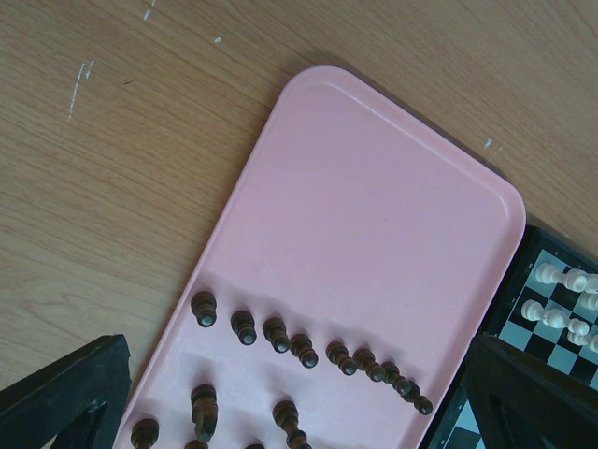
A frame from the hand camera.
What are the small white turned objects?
white chess pieces
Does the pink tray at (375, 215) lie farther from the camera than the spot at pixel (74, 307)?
Yes.
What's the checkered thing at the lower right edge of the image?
a chessboard
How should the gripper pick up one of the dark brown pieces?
gently, around its body, without knocking its neighbours
